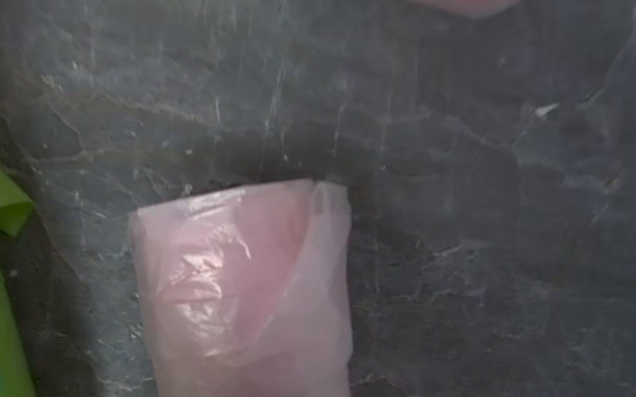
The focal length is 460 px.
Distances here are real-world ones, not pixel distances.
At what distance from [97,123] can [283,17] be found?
65 mm

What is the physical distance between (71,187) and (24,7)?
0.053 m

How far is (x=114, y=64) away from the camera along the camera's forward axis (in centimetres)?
13.9

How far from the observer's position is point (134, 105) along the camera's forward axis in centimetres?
13.9

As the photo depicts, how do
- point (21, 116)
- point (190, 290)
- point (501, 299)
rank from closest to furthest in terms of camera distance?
point (190, 290) → point (21, 116) → point (501, 299)

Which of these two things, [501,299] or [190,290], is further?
[501,299]

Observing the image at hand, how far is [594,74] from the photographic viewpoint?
17.1cm

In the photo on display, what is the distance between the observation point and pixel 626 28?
0.174m

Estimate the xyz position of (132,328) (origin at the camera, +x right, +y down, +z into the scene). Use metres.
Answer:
(-0.059, 0.038, 0.133)

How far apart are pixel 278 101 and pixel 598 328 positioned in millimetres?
123

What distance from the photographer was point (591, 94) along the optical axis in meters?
0.170

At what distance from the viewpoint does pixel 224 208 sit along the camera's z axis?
9.5 cm

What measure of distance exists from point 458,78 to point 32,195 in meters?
0.137

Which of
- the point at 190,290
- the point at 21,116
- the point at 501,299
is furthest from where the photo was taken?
the point at 501,299

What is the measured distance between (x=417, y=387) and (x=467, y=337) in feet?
0.071

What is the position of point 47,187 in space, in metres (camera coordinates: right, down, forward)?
(-0.084, -0.004, 0.131)

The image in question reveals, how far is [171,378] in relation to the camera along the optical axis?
0.096 metres

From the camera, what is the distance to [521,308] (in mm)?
160

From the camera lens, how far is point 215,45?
5.74 inches

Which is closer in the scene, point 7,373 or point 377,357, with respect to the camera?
point 7,373

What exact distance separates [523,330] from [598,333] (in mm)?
24

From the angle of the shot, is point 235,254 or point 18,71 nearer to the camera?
point 235,254

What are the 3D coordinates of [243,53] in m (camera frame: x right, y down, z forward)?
(-0.024, -0.041, 0.147)
